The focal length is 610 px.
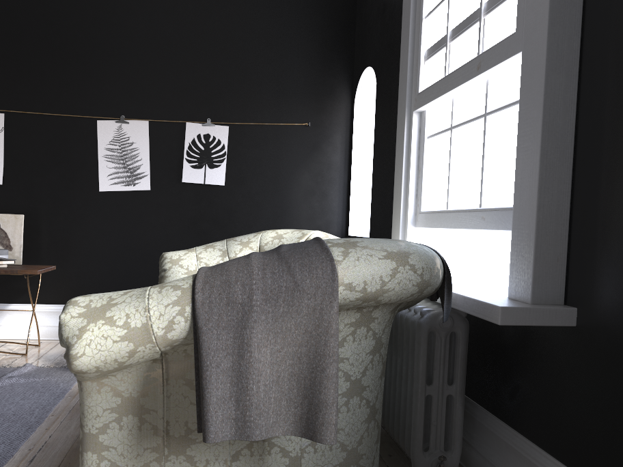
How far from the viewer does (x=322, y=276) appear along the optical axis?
1679mm

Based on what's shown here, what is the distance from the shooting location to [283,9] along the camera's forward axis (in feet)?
19.5

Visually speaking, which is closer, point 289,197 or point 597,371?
point 597,371

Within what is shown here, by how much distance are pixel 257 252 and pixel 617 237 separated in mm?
1175

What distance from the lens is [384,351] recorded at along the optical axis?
85.2 inches

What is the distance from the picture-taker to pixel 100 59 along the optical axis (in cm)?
569

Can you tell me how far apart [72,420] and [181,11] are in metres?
3.95

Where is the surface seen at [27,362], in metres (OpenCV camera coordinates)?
(-2.22, 1.01, 4.72)

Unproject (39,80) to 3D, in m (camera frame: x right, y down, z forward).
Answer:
(-2.49, -1.40, 5.61)

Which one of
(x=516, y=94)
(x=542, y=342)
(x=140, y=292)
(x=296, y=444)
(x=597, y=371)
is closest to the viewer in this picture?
(x=140, y=292)

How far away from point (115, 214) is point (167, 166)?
664mm

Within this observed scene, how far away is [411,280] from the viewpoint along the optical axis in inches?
72.1

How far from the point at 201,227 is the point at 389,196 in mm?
2073

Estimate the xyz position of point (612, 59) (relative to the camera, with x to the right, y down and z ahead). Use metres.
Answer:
(1.01, -0.58, 2.05)

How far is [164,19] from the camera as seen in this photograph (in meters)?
5.77

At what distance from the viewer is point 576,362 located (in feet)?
7.07

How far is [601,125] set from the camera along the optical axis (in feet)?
6.85

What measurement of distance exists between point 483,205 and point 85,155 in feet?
13.4

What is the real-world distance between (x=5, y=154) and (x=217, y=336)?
4829 millimetres

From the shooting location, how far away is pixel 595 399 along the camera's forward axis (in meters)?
2.03

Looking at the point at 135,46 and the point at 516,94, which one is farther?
the point at 135,46

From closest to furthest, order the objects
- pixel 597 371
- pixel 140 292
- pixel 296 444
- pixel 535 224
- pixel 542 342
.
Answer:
1. pixel 140 292
2. pixel 296 444
3. pixel 597 371
4. pixel 535 224
5. pixel 542 342

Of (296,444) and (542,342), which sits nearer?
(296,444)
